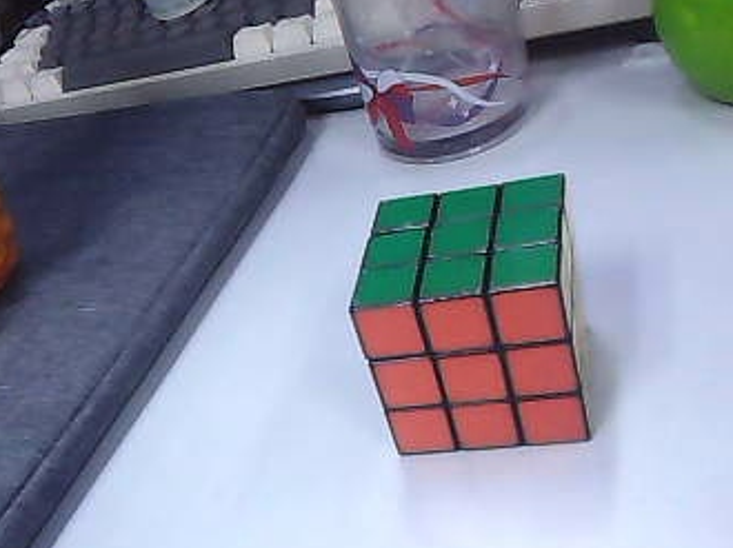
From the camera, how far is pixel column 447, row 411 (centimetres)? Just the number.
29.4
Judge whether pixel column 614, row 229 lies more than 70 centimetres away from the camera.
no
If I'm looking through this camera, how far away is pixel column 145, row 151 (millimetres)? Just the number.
505
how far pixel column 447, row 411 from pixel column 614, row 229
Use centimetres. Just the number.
12.0
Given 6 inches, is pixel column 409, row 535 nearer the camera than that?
no
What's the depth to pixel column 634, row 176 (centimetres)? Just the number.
40.5
